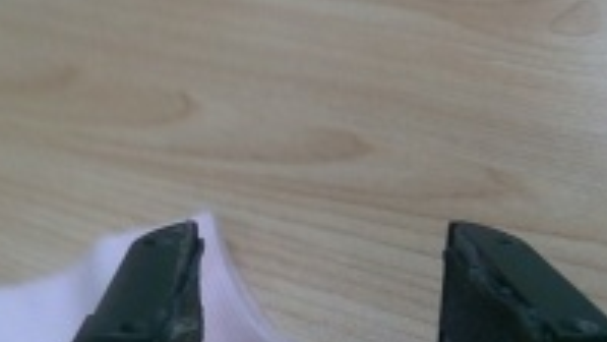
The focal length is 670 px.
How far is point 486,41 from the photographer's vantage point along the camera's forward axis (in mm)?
177

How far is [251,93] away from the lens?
0.174 m

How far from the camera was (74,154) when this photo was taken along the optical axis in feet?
0.549

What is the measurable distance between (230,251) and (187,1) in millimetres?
87

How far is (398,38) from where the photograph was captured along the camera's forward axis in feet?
0.593

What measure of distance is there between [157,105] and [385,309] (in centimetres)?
8.2

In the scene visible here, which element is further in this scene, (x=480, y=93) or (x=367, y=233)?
(x=480, y=93)

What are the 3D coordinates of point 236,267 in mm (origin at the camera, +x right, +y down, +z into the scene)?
(-15, 21, 143)

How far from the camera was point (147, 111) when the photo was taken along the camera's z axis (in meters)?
0.173

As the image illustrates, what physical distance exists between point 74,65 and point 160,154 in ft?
0.146

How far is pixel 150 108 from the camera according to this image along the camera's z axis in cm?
17.4

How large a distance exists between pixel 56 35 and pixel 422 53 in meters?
0.105

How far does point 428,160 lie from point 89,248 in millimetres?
80

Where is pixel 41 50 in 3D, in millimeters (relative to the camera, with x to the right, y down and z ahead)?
(-76, -35, 192)

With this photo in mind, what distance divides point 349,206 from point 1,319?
0.081 metres

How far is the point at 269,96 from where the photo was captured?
6.80 inches

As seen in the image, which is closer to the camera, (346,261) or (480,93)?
(346,261)

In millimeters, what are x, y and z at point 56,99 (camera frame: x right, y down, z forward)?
(-67, -19, 179)

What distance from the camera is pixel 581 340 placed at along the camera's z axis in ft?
0.214

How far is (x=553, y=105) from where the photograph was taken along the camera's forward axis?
162 mm
